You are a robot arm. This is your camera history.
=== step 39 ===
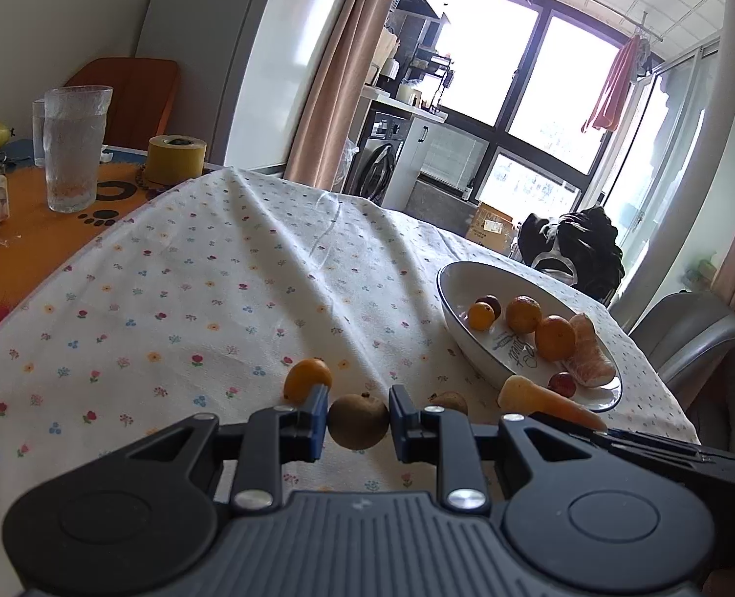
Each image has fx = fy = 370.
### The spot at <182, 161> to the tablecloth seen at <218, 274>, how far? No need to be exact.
224 mm.

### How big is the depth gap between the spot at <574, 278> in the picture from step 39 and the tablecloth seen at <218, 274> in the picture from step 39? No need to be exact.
886 mm.

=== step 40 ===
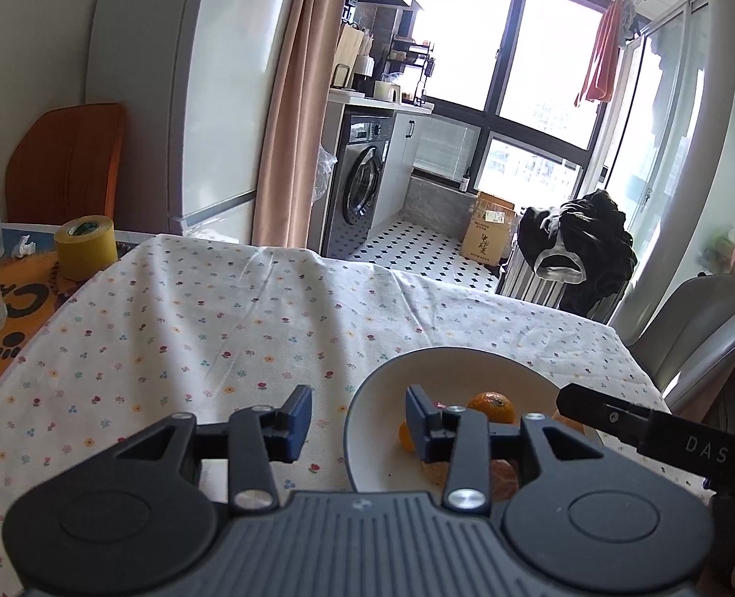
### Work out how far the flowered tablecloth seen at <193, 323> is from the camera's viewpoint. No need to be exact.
311 mm.

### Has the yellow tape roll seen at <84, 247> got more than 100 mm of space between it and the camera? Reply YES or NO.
YES.

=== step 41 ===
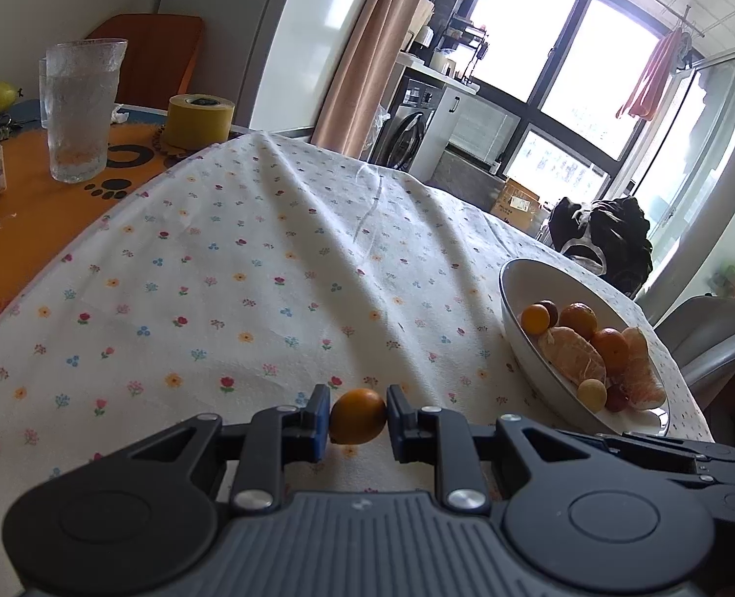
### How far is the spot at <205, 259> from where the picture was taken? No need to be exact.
219 mm.

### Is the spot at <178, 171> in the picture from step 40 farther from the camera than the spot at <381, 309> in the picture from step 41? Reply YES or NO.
YES.

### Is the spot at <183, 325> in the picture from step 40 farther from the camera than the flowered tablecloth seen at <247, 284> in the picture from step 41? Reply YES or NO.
YES.

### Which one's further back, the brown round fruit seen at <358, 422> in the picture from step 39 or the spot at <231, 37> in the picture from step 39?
The spot at <231, 37> in the picture from step 39.

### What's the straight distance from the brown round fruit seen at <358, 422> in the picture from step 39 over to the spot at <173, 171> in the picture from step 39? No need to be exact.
409 mm.

